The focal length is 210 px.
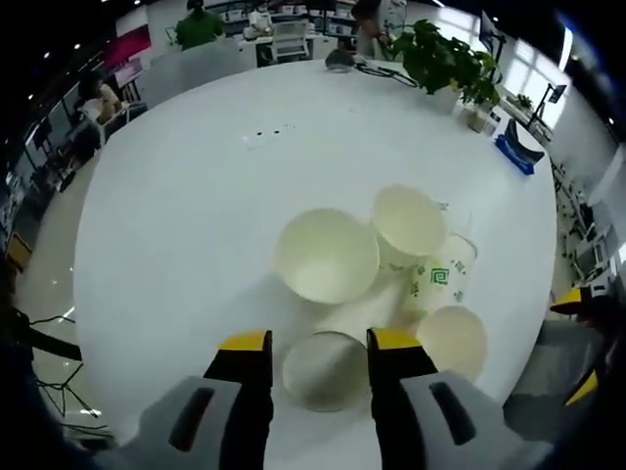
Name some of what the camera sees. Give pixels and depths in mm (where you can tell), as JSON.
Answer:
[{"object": "potted plant", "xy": [445, 59]}, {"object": "large round white worktop", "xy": [177, 214], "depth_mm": 249}]

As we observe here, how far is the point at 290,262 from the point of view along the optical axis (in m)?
0.140

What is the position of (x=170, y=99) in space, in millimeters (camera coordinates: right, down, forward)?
(-574, -524, 516)

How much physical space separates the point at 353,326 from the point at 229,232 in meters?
0.180

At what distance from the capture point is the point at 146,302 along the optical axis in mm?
183

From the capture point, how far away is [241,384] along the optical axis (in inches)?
2.20

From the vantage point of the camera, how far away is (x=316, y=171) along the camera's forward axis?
29.8cm

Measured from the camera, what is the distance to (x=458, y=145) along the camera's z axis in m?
0.392

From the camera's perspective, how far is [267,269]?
0.717ft

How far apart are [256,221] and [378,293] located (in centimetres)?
16.6

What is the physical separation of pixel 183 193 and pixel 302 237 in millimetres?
243

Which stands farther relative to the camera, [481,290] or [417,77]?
[417,77]

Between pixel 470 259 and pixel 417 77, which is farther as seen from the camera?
pixel 417 77

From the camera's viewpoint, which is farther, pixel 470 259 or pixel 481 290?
pixel 481 290

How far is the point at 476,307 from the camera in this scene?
0.200 meters

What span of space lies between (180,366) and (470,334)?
0.278 meters

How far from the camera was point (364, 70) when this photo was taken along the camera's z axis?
665 mm

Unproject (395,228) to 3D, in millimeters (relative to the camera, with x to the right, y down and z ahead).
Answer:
(61, -5, 156)
